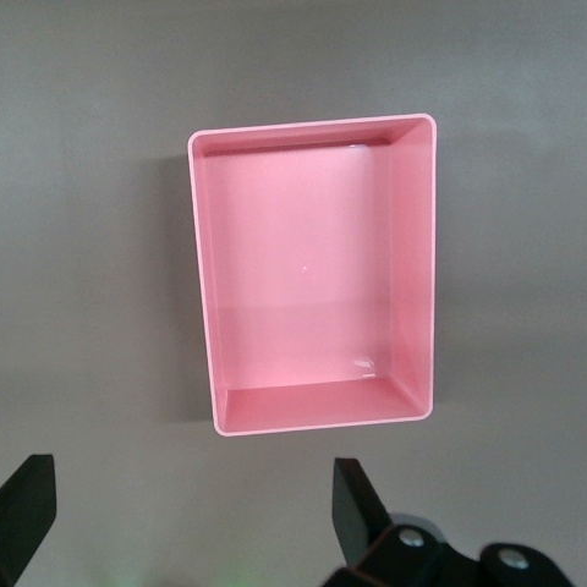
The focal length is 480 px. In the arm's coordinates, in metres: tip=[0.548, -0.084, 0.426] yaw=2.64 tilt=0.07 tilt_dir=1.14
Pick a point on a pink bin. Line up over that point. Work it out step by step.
Pink bin: pixel (316, 210)
Spot straight below the gripper: (216, 279)
Error right in the image: about 0.120 m
Error up in the image: about 0.082 m
Image right, in the arm's axes = (cos(yaw), sin(yaw)) = (cos(2.64), sin(2.64)) = (-0.877, 0.481)
Image up, in the arm's axes = (-sin(yaw), cos(yaw)) = (-0.481, -0.877)
Move = error right * image right + error up * image up = 0.120 * (-0.877, 0.481) + 0.082 * (-0.481, -0.877) = (-0.145, -0.014) m
New position = tip + move = (0.548, -0.084) + (-0.145, -0.014) = (0.403, -0.098) m
Distance to move = sqrt((-0.145)^2 + (-0.014)^2) = 0.146 m
Lined up before the move (within 0.02 m)? 0.146 >= 0.02, so no
